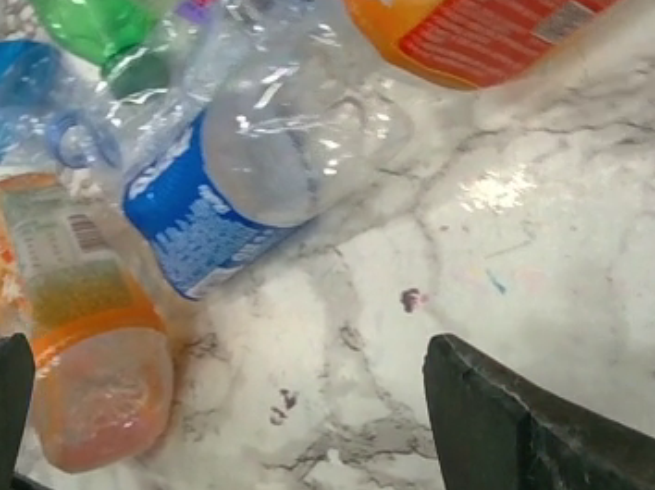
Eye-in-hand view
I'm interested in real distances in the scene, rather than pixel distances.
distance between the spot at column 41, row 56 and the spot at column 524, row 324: 361 mm.
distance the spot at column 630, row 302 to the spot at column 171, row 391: 222 mm.
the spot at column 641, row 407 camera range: 222 mm.
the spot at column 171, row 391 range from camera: 358 mm.
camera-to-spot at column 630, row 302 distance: 225 mm.
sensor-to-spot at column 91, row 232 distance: 346 mm.
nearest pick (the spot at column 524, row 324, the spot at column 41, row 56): The spot at column 524, row 324.
